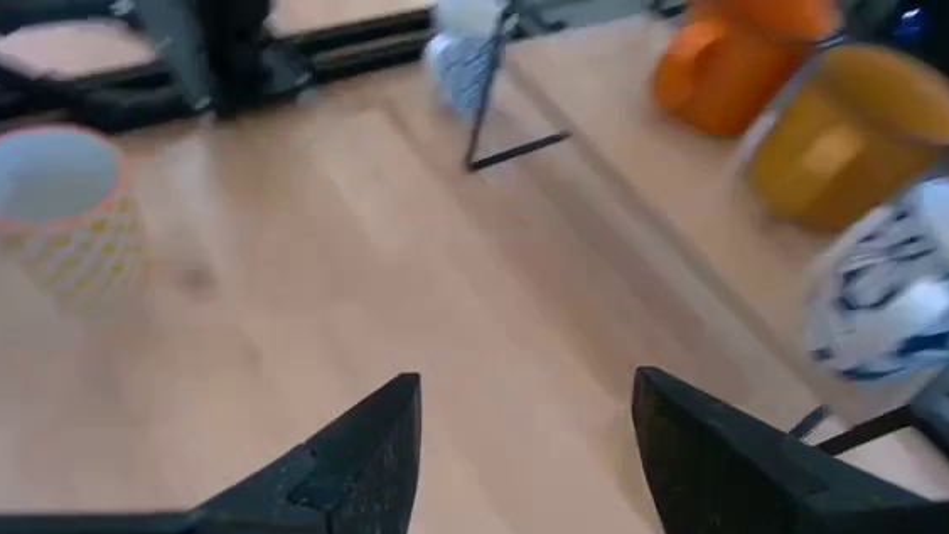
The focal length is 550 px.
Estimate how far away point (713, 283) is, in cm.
37.8
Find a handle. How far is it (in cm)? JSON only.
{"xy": [686, 56], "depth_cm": 39.1}
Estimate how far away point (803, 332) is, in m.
0.357
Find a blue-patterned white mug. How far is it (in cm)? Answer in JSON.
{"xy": [914, 280], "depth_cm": 27.4}
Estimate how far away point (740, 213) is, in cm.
40.9
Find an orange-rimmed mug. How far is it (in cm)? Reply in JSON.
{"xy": [37, 184], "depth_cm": 34.2}
